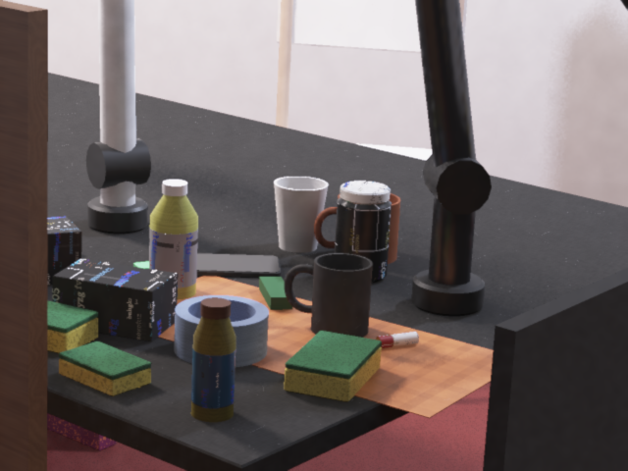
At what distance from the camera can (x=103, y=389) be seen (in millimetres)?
1718

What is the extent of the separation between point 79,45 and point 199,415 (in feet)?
11.345

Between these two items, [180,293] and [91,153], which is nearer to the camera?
[180,293]

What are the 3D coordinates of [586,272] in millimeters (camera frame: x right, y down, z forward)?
(364, 49, 2204)

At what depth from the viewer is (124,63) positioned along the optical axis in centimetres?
222.2

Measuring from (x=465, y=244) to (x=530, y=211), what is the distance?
502 mm

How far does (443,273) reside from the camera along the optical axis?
200.9cm

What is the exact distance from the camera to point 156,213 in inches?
78.59

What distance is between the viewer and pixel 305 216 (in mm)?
2204

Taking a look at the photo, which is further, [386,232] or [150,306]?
[386,232]

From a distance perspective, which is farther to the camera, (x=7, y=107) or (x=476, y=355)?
(x=476, y=355)

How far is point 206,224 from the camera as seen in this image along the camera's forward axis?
2333mm

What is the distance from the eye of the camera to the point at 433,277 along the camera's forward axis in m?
2.019

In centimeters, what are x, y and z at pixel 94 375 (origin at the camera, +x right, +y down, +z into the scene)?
(-23.0, 14.6, 172.4)

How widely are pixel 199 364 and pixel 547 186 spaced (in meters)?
3.402

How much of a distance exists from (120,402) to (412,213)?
0.842 metres

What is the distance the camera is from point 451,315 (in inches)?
78.94
